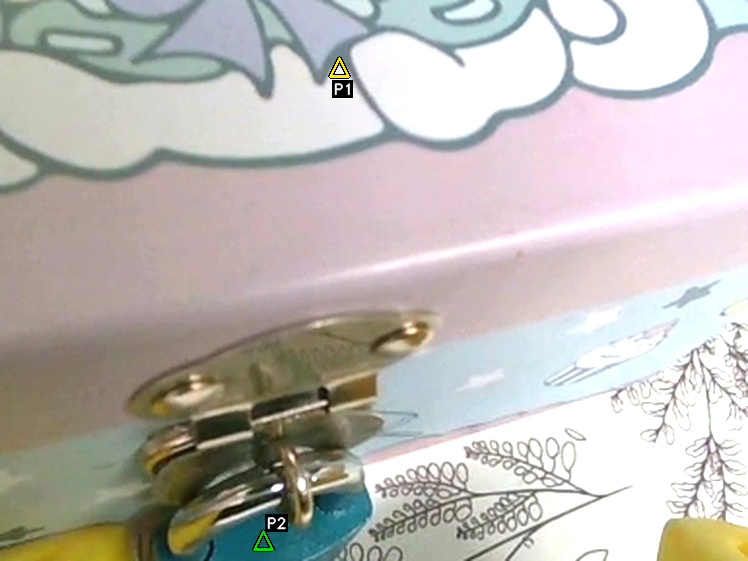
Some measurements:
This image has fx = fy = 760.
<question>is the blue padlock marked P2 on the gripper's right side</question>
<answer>Nope.</answer>
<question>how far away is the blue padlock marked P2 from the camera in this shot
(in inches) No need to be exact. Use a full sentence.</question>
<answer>Looking through the camera, the blue padlock marked P2 is about 4 inches away.</answer>
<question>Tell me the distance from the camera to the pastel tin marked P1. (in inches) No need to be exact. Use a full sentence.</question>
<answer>The pastel tin marked P1 has a depth from the camera of 2 inches.</answer>
